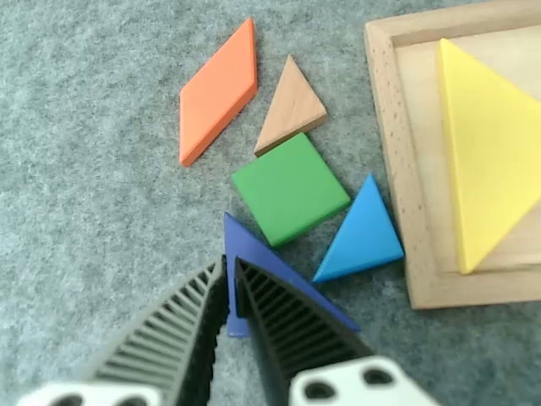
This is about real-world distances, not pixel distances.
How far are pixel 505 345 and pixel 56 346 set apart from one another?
170 millimetres

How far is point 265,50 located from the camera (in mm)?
176

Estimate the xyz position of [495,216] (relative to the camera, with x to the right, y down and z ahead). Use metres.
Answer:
(0.080, 0.006, 0.133)

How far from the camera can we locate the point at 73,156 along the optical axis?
17.8 cm

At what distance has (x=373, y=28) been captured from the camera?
155 millimetres

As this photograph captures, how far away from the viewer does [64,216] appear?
0.559 feet

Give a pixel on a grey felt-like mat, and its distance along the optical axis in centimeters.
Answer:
(84,211), 17.0 centimeters

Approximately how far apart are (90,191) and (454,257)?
0.496ft

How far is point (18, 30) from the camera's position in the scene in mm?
203

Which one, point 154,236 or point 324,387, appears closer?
point 324,387

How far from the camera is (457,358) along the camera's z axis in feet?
0.450

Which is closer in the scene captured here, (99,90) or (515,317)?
(515,317)

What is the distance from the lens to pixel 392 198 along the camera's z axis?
5.80 inches

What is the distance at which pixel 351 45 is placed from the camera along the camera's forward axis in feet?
0.561

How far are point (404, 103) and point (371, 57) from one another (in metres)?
0.026

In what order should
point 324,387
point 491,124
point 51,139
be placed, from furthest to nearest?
1. point 51,139
2. point 491,124
3. point 324,387

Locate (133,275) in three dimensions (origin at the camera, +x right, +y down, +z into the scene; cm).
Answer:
(-5.3, 3.2, 15.9)

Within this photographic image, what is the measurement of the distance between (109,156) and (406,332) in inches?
5.67
